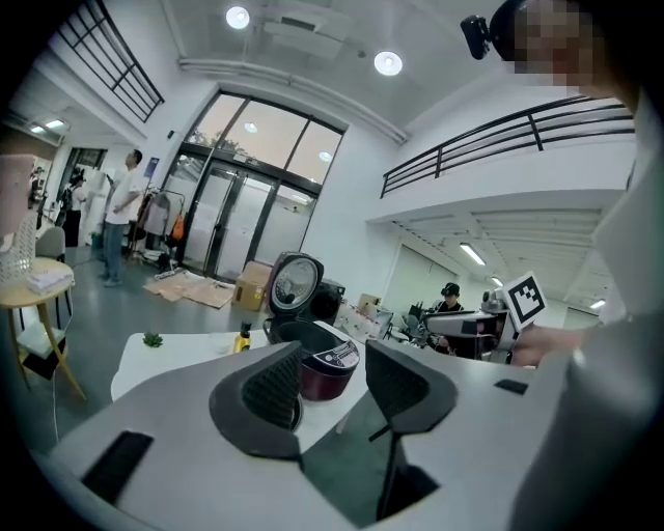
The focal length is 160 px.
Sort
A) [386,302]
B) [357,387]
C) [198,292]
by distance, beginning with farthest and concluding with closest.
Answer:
1. [386,302]
2. [198,292]
3. [357,387]

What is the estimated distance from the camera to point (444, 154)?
1884 mm

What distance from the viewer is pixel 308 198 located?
10.841ft

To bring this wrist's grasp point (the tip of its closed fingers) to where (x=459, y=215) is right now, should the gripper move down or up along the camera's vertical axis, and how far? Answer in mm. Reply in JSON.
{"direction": "up", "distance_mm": 726}

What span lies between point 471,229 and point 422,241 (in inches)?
91.39

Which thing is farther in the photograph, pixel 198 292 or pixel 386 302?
pixel 386 302

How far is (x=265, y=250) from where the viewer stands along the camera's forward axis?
314.5 cm

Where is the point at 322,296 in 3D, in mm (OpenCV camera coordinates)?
(-181, 532, 2592)

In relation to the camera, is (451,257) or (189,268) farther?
(451,257)

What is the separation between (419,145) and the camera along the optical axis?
8.684ft

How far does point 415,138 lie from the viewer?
112.42 inches

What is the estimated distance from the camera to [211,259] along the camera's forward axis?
2.760 m

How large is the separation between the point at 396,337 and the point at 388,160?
431.8 cm

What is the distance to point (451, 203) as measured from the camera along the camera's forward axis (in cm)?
157.3

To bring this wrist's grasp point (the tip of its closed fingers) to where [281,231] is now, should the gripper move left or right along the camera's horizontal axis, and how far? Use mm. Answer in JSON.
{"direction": "left", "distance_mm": 1101}

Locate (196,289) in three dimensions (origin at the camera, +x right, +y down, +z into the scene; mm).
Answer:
(-2292, 428, 2129)

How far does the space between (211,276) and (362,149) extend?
447.3 centimetres

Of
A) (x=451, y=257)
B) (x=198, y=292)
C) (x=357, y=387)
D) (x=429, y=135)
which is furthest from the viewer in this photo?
(x=451, y=257)

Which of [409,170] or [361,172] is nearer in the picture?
[409,170]

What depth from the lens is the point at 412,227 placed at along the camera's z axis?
3.492m

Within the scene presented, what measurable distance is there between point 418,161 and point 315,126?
255.2 centimetres

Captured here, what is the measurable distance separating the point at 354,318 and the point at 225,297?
7.948ft

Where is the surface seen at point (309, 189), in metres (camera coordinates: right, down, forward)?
(-0.508, -1.650, 3.210)

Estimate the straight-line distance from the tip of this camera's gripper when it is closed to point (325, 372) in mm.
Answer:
367

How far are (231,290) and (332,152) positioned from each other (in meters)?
3.795

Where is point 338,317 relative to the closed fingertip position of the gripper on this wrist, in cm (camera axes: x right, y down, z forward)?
(11.1, 104.5, 300.4)

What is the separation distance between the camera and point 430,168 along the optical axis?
221.7 centimetres
